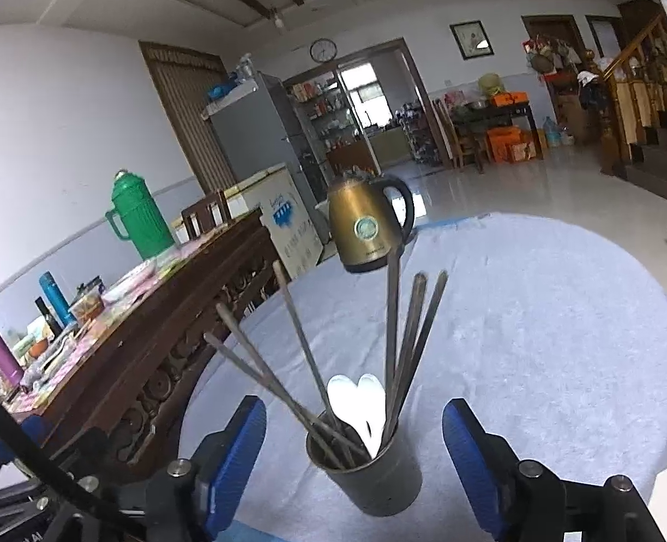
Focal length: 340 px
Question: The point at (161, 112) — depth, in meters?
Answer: The camera is 2.192 meters from the point at (161, 112).

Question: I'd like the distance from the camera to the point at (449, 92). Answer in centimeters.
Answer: I'd say 386.4 centimeters.

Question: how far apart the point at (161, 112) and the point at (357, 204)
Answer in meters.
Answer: The distance is about 2.332 meters.

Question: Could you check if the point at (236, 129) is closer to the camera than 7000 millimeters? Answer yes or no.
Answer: Yes

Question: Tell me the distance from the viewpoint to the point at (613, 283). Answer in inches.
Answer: Its depth is about 14.9 inches.

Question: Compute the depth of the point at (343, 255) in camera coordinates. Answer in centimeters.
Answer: Around 77.5 centimeters.

